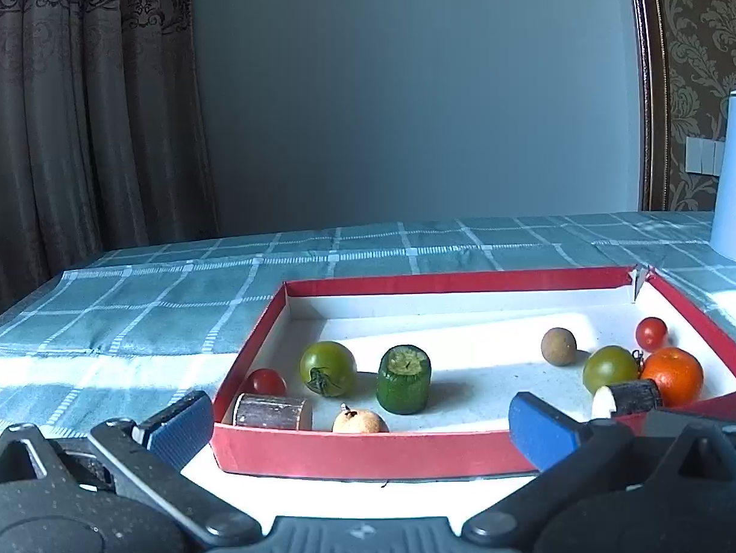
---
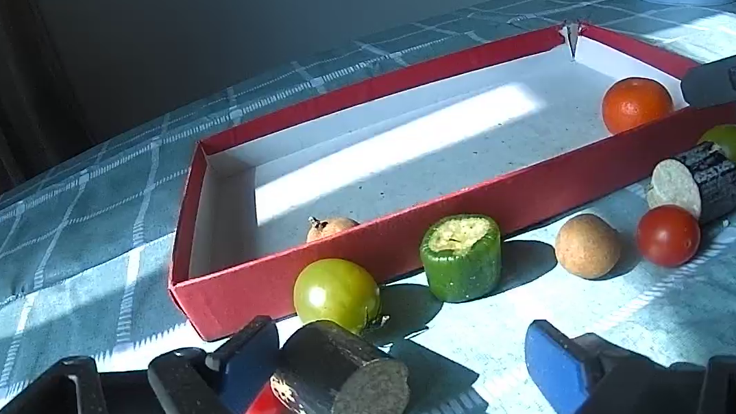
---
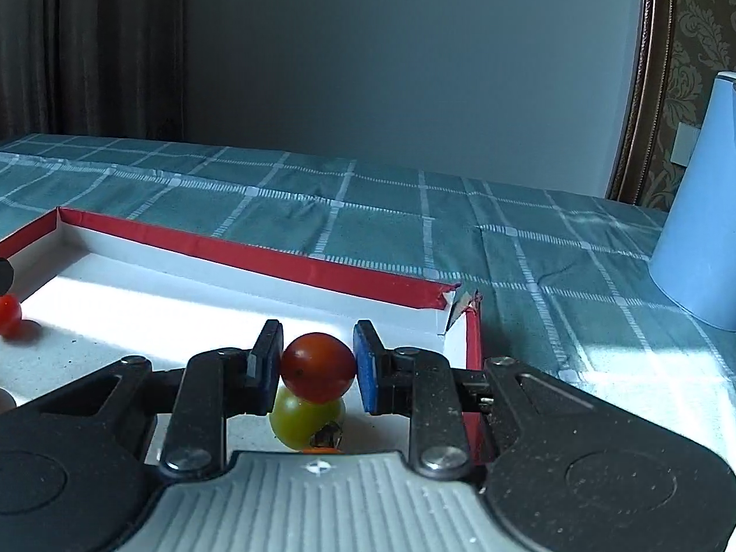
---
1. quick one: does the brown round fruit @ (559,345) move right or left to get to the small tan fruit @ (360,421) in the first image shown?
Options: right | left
left
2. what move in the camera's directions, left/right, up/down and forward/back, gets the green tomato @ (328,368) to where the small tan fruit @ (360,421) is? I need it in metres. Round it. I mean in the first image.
right 0.02 m, then down 0.02 m, then back 0.05 m
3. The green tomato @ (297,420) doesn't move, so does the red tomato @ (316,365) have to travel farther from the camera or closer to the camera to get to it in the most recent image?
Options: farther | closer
farther
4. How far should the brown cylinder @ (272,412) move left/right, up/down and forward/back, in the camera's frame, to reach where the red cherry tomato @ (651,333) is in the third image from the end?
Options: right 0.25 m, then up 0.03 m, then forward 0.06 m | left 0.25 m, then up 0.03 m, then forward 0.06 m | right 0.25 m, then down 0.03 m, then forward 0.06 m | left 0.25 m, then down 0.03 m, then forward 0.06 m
right 0.25 m, then up 0.03 m, then forward 0.06 m
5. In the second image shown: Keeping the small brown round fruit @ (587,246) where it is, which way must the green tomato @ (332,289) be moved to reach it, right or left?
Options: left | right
right
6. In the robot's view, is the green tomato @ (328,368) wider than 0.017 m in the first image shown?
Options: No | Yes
Yes
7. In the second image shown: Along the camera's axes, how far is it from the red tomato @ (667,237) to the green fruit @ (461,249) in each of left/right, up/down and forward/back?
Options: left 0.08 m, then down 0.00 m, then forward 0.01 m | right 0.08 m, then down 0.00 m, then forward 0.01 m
left 0.08 m, then down 0.00 m, then forward 0.01 m
